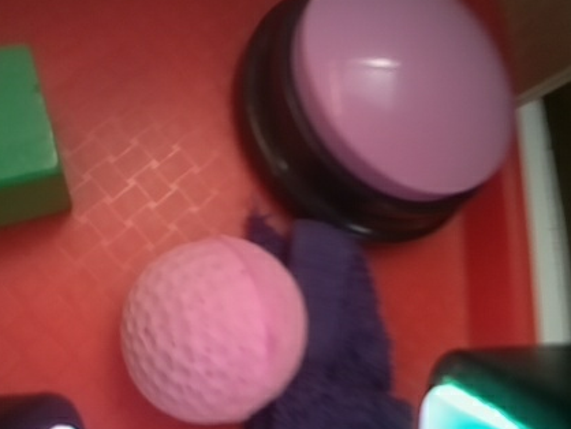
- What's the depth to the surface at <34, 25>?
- Approx. 12.5 cm
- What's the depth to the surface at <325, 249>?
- Approx. 12.4 cm
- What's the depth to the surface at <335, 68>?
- Approx. 11.6 cm
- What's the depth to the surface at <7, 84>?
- Approx. 8.9 cm
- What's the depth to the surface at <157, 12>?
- Approx. 13.9 cm
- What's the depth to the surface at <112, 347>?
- Approx. 11.1 cm
